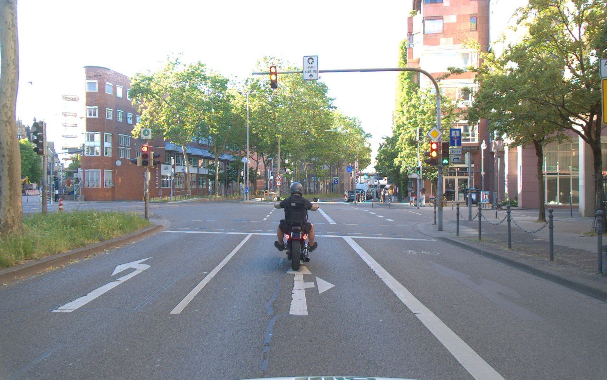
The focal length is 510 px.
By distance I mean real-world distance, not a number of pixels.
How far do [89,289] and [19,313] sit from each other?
143cm

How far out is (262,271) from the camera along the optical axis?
362 inches

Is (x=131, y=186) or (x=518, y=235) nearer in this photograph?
(x=518, y=235)

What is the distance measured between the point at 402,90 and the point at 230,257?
54.4m

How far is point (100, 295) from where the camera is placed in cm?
727

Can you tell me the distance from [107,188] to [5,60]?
63743mm

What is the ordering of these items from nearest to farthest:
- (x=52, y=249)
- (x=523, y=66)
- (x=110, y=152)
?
(x=52, y=249) < (x=523, y=66) < (x=110, y=152)

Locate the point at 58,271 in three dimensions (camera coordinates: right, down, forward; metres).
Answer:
(-4.67, 1.50, 9.54)

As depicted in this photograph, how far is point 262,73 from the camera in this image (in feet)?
66.2

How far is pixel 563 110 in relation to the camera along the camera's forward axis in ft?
52.4

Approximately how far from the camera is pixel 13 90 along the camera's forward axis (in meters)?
11.2

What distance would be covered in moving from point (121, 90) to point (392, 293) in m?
74.6

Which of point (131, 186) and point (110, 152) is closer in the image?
point (110, 152)

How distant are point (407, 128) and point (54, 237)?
42.0 m

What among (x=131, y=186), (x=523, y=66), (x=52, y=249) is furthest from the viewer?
(x=131, y=186)

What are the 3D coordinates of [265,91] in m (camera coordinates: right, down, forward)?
(-4.95, -10.32, 58.08)

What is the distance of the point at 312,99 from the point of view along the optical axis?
2337 inches

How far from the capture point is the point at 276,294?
7273mm

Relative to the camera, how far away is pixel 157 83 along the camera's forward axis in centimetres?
6301

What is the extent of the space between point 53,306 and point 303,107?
56070 millimetres

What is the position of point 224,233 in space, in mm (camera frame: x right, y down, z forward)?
(-2782, 1459, 16905)

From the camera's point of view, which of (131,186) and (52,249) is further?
(131,186)

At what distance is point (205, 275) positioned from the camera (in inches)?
348
